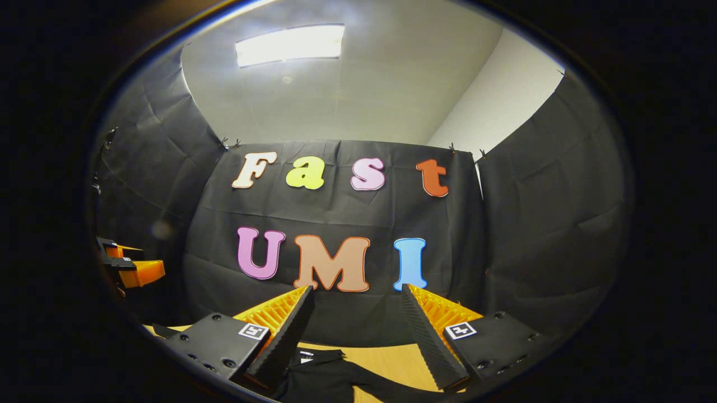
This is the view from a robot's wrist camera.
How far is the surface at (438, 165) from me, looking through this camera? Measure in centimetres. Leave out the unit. 113.9
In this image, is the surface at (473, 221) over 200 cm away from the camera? no
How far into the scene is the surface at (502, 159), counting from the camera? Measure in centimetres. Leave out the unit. 91.9
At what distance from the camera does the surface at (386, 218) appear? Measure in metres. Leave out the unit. 1.001
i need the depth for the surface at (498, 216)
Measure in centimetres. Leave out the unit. 93.4
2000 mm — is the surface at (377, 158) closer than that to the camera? yes
